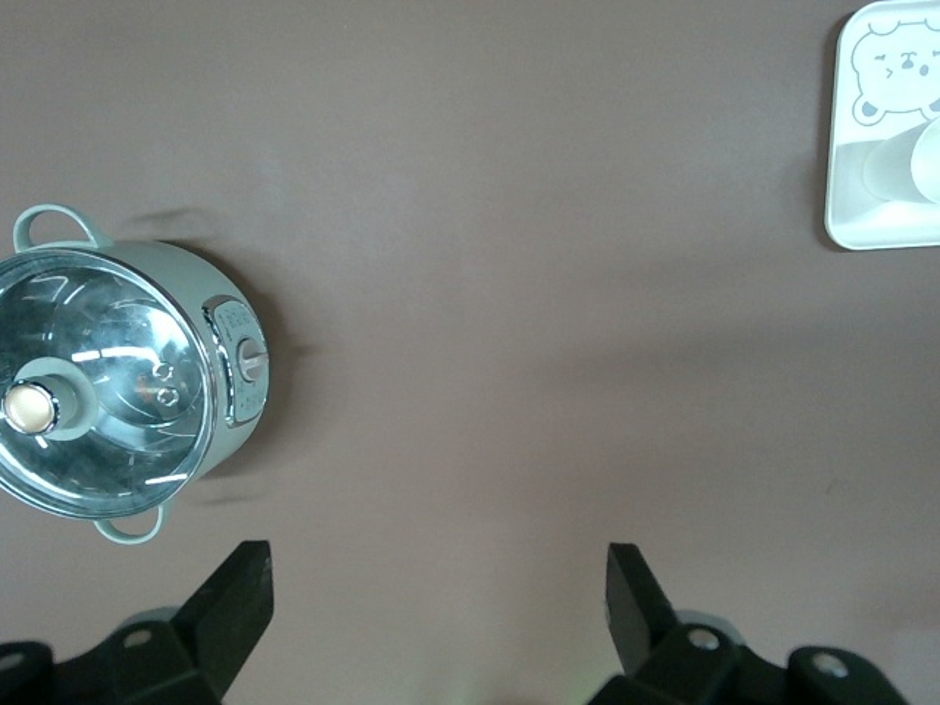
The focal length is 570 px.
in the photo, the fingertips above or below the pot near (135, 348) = below
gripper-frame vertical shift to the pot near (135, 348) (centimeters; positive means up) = 4.2
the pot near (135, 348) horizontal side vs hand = left
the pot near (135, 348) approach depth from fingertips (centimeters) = 33.1
